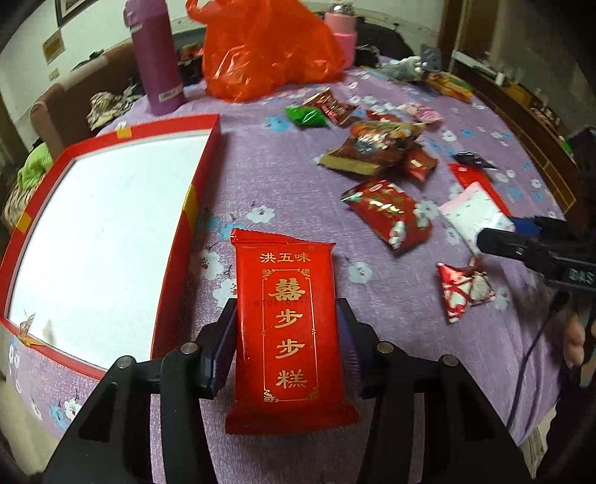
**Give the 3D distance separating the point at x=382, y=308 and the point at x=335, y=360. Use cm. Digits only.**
5.5

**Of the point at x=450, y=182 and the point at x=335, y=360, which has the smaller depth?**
point at x=335, y=360

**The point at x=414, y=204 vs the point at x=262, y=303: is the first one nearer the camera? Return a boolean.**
False

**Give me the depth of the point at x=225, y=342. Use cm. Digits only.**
8.6

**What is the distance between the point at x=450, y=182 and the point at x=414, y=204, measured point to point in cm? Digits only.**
10.8

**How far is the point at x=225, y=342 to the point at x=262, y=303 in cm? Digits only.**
3.0

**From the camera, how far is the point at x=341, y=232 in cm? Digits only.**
16.9

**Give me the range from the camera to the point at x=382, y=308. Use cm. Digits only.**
13.6

